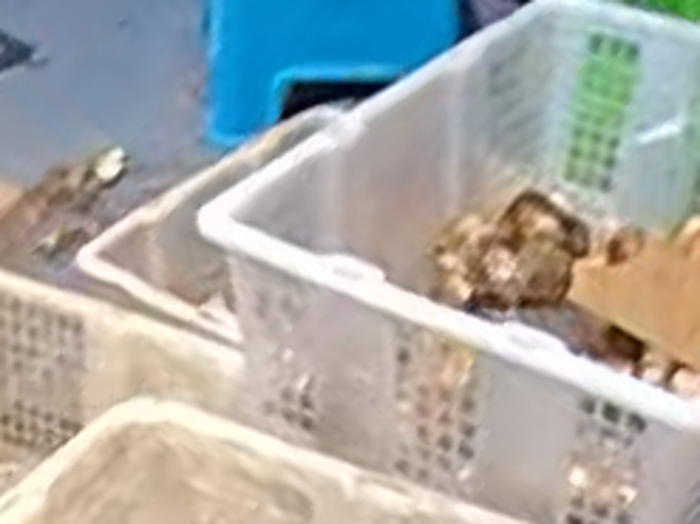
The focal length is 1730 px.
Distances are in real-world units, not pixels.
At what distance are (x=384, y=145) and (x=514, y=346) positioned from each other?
307 mm

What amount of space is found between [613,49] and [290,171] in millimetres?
323

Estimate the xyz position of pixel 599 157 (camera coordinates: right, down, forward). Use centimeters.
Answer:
(18.5, -7.7, 132.3)

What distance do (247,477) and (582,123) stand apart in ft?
1.846

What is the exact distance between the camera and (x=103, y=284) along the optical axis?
4.154 ft

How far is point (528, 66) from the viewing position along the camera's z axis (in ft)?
4.384

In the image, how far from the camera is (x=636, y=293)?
43.92 inches

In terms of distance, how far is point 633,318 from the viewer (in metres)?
1.101

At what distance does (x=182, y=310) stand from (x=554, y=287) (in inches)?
10.45

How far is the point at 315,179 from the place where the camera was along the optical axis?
105.6 centimetres

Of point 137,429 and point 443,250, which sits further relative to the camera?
point 443,250

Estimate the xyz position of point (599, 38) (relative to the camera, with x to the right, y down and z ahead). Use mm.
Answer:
(179, -161, 1291)

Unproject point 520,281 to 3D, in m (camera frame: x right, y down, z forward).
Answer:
(0.111, 0.013, 1.149)

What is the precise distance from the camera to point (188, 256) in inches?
51.14

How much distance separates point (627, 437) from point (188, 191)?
507 millimetres

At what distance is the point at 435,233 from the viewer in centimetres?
121.9

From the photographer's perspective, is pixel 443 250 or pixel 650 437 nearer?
pixel 650 437

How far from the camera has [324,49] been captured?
5.666ft

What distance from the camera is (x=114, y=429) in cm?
85.5

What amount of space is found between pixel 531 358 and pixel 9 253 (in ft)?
1.649
